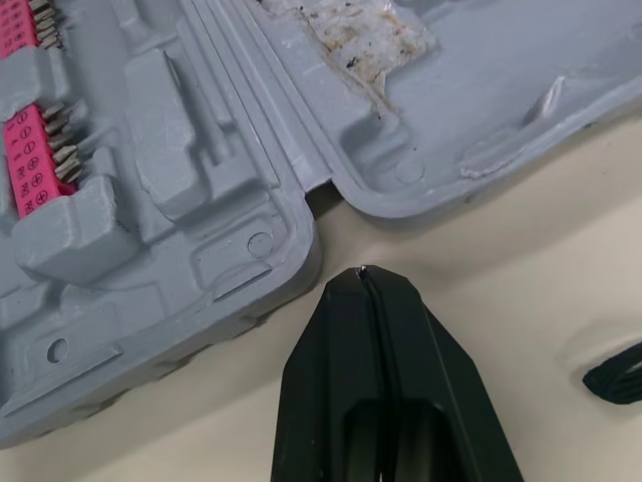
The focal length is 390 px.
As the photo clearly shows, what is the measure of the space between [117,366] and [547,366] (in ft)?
0.336

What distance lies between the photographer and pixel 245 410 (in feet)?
0.336

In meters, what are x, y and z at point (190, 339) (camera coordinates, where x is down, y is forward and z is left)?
(0.023, 0.095, 0.032)

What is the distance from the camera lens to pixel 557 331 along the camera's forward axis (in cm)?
9.3

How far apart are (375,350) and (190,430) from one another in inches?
2.67

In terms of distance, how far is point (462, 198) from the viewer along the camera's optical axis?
92 millimetres

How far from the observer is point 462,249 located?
4.07 inches

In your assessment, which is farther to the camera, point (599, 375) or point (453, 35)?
point (453, 35)

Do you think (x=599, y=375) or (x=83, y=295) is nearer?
(x=599, y=375)

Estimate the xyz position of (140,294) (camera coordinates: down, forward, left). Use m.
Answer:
(0.015, 0.117, 0.054)

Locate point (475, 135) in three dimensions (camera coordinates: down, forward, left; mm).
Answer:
(-30, 108, -41)

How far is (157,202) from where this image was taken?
0.114m

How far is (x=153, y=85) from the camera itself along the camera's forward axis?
13.0 centimetres

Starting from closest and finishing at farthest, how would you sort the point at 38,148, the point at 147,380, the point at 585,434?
the point at 585,434 → the point at 147,380 → the point at 38,148

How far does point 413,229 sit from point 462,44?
6.4 cm

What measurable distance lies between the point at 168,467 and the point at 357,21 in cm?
14.2

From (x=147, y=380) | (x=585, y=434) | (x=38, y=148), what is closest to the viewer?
(x=585, y=434)

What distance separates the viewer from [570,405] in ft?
0.287

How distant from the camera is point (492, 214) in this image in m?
0.104

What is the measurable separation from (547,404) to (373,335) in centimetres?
5.1

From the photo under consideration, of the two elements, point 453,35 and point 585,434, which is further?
point 453,35

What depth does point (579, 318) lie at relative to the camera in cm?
9.3
